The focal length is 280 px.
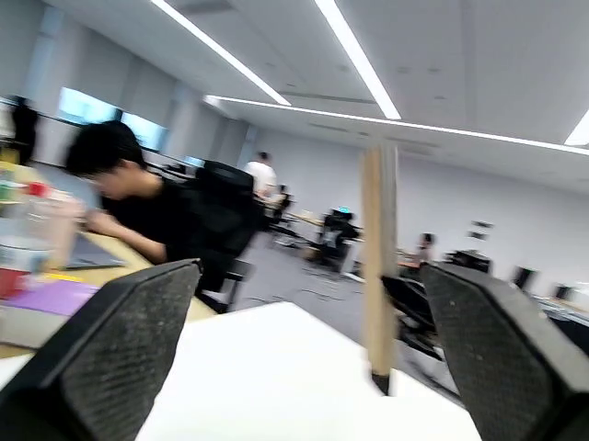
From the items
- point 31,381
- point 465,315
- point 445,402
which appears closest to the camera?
point 31,381

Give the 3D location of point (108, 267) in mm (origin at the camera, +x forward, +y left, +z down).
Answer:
(701, 489, 63)

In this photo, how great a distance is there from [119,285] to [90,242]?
0.927 m

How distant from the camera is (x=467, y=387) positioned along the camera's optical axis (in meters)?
0.069

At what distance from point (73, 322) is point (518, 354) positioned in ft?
0.279

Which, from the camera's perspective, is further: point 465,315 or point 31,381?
point 465,315

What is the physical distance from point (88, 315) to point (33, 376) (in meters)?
0.014

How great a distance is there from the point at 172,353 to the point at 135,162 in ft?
3.586

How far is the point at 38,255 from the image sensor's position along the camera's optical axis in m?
0.457

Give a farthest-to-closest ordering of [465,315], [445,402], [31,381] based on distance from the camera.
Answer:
[445,402]
[465,315]
[31,381]

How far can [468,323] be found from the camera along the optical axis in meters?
0.069

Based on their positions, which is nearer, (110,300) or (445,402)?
(110,300)

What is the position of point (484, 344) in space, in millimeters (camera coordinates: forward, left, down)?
(63, -40, 23)

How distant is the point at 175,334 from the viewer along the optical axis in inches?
3.18

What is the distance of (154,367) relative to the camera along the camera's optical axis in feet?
0.225

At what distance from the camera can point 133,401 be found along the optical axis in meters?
0.061

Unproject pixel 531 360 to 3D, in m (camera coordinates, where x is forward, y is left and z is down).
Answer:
(0.050, -0.041, 0.021)

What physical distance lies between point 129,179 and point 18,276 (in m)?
0.624

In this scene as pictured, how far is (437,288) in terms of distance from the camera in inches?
3.36

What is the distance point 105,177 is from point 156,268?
1092mm

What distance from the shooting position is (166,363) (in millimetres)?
75

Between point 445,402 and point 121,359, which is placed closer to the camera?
point 121,359

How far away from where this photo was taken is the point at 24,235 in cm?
44.7
